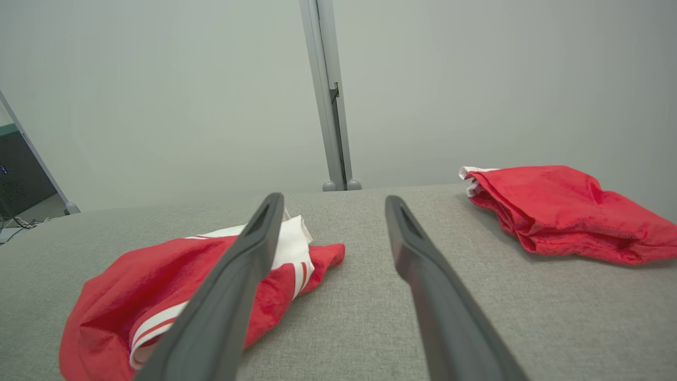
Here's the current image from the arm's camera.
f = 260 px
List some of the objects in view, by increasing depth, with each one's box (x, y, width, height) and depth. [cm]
red cloth: [59, 237, 286, 143], 16.6 cm
red cloth: [466, 166, 211, 99], 23.8 cm

